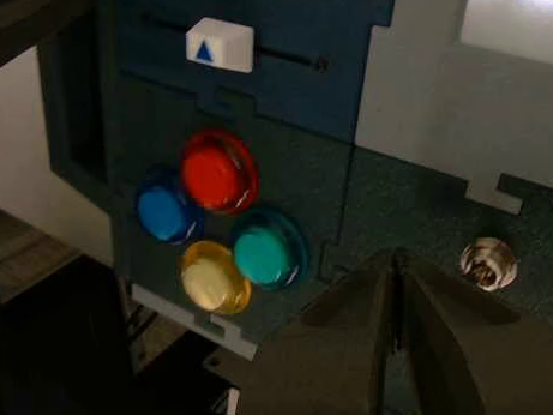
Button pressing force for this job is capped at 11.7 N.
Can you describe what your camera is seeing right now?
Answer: I see a dimly lit, dark panel with a cluster of coloured round buttons, a white slider knob marked with a blue triangle, some lighter grey panel sections and a small round metallic-looking fitting, with my gripper fingers at the bottom.
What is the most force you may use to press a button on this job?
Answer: 11.7 N
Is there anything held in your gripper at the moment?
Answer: No, I don't see anything held in my gripper.
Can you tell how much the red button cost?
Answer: No, I can't tell its price from the picture.
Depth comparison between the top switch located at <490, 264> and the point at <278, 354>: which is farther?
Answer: the top switch located at <490, 264>
